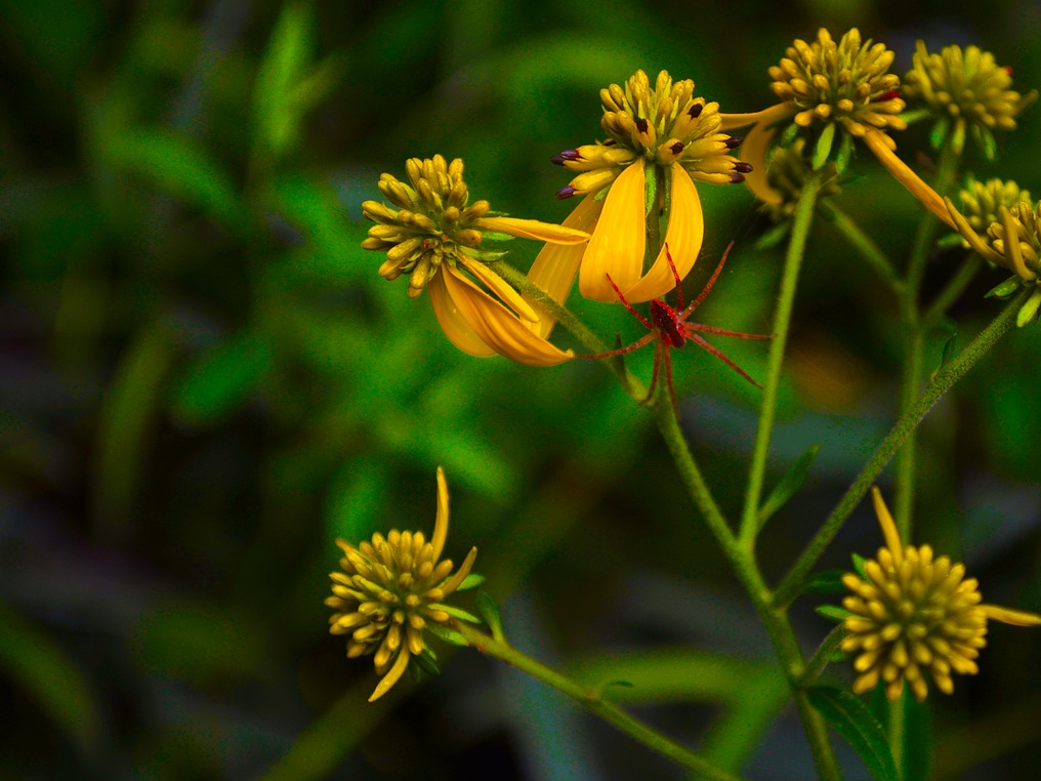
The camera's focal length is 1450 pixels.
### What's the red spider at (675,331)'s width?
0.019 m

### What's the grasp width for the flower cluster at (394,594)?
0.013 m

### How long is the flower cluster at (394,594) in reality?
0.023 m

### What's the camera's distance to the hairy stem at (892,448)?
0.134 m

### From end to end, how long is the yellow flower at (639,192)?
0.027 m

### how long the hairy stem at (892,448) in real life
0.036 m

